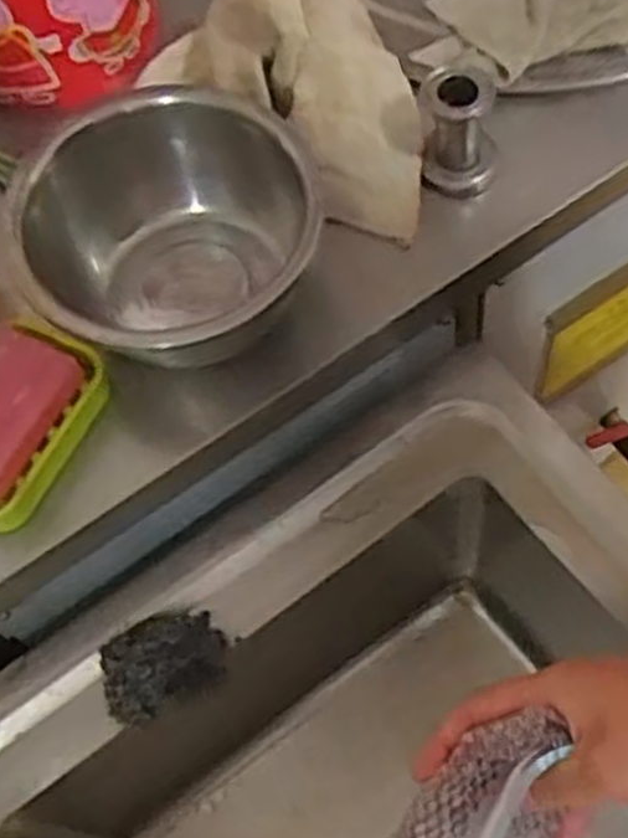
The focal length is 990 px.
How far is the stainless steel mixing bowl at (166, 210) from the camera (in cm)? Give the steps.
Opposite edges: (9, 224), (324, 224)
True size ≈ 20.6 cm
Size in pixels = 324 − 9 = 315 px
Depth = focal length × true size ÷ size in pixels = 990 × 20.6 ÷ 315 = 64.7 cm
